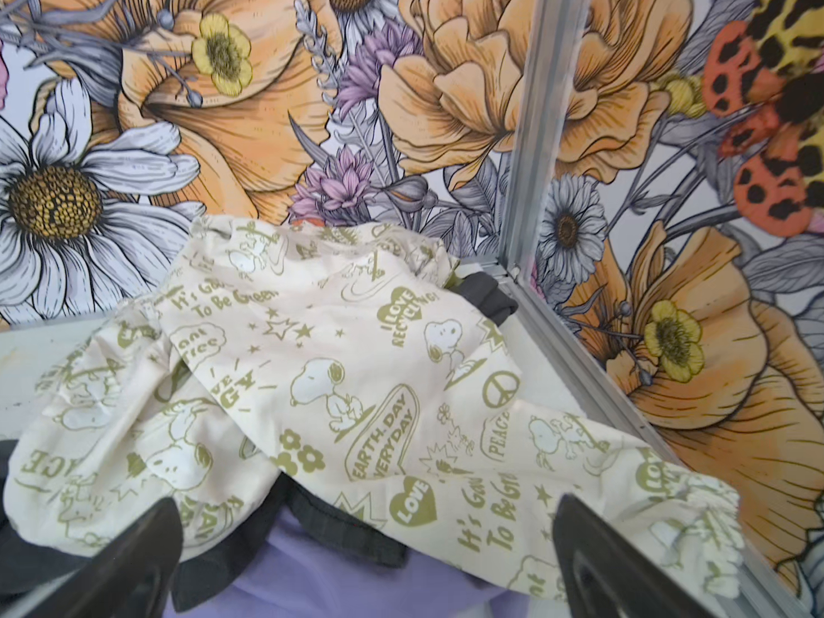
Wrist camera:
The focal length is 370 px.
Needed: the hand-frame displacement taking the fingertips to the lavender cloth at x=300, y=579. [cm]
3.6 to the left, then 14.3 down, then 6.4 forward
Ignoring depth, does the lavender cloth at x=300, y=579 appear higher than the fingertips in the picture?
no
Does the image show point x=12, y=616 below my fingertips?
yes
